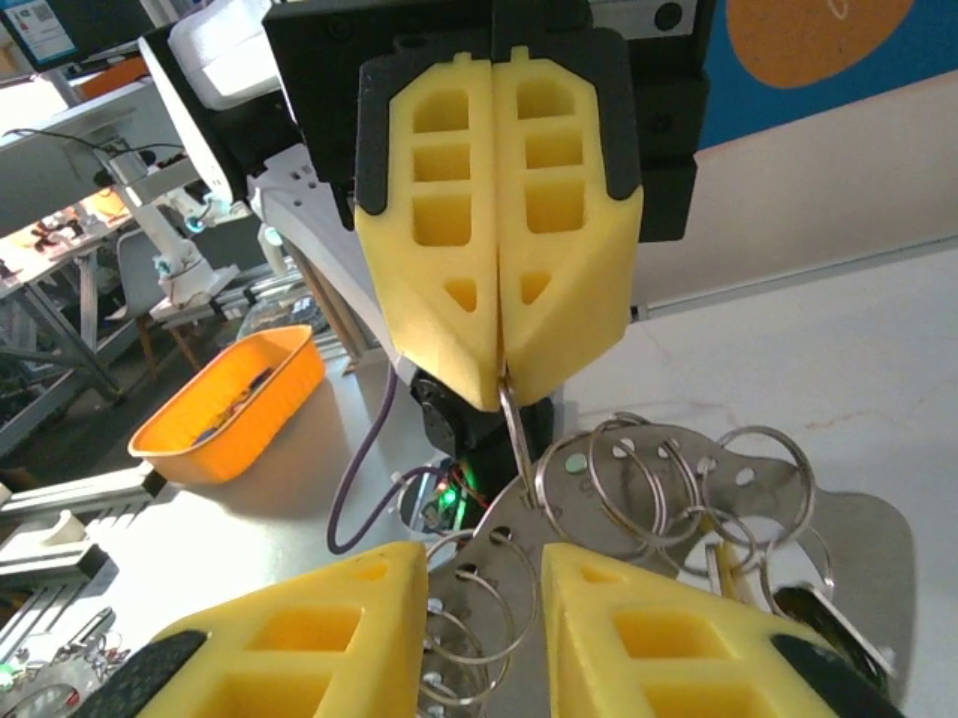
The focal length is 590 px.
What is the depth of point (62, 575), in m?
0.614
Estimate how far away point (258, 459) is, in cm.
68.1
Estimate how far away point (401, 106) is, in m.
0.110
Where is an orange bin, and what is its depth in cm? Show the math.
Pixel: (214, 459)
Edge pixels: (164, 476), (311, 337)
Apparent span = √((311 - 164)² + (476 - 337)²) = 202 px
True span ≈ 23.0 cm
Depth = focal length × true span / apparent span = 590 × 23.0 / 202 = 67.2 cm
